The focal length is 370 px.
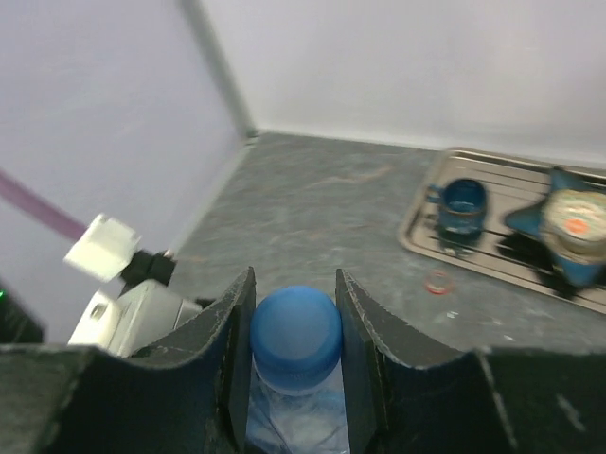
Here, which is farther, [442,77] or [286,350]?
[442,77]

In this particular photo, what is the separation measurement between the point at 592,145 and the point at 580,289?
281 mm

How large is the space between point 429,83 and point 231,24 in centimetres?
41.2

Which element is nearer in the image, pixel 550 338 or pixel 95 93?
pixel 550 338

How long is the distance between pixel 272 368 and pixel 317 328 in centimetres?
1.9

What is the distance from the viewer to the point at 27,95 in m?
0.53

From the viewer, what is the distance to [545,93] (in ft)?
1.96

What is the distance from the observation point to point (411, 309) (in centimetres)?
56.4

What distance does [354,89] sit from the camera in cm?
74.9

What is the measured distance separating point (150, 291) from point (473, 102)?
694mm

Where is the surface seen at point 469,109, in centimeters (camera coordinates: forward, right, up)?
(67.8, 31.0, 21.9)

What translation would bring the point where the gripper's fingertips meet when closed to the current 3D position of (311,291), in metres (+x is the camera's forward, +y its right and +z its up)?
(-0.017, 0.006, -0.002)

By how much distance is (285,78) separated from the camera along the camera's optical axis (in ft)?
2.64

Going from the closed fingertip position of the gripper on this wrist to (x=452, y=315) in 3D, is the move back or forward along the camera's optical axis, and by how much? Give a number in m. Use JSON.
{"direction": "forward", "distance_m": 0.393}

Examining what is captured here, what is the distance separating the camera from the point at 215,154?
0.90 metres

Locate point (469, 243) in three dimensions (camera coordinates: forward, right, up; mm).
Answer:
(604, 275, -26)

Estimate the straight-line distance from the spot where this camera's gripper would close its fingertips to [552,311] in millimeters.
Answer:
512

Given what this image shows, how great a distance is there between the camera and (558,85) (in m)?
0.58

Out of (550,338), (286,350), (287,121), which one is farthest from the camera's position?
(287,121)

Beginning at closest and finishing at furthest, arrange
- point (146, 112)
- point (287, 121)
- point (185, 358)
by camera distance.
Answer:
1. point (185, 358)
2. point (146, 112)
3. point (287, 121)

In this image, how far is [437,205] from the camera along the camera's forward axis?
597 mm

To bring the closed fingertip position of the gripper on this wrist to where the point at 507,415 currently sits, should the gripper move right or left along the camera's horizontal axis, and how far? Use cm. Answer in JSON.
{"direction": "right", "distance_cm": 2.0}

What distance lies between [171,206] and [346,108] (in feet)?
1.43

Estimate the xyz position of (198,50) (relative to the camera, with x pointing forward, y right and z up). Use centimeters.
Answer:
(79.0, -22.1, 38.1)

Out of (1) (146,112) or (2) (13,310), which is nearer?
(2) (13,310)

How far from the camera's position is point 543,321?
0.51 metres

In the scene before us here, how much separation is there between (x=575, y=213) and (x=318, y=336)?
58.5cm
